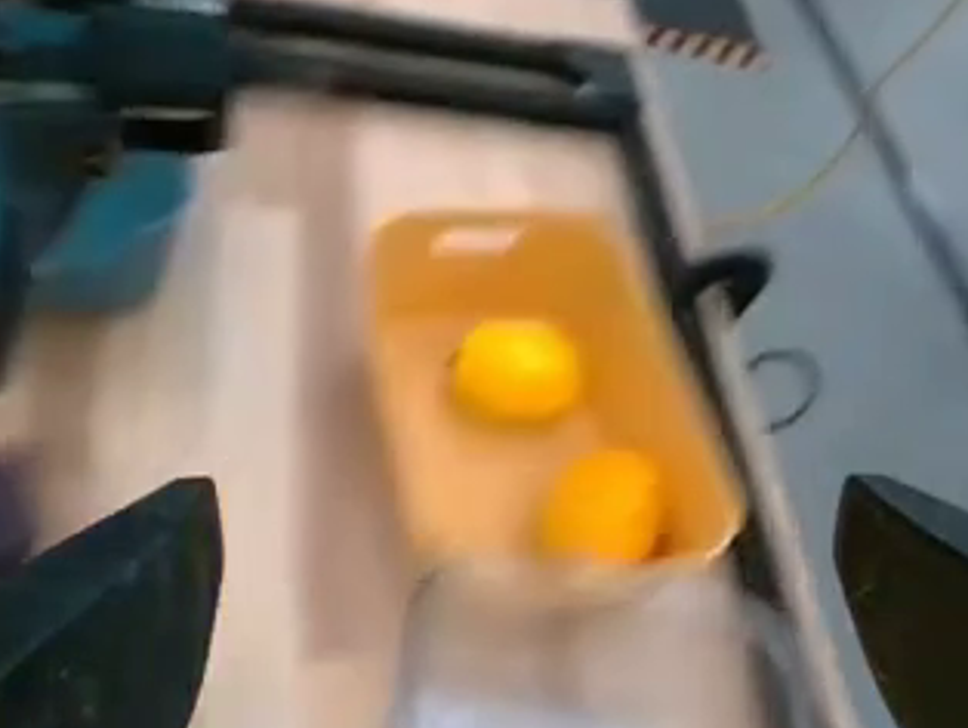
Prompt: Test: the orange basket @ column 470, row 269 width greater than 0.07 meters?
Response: yep

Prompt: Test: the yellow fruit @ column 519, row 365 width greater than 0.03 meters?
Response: yep

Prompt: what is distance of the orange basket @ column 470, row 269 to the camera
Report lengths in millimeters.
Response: Maybe 540 millimeters.

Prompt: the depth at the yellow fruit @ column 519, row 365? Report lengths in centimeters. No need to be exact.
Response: I'd say 51 centimeters.

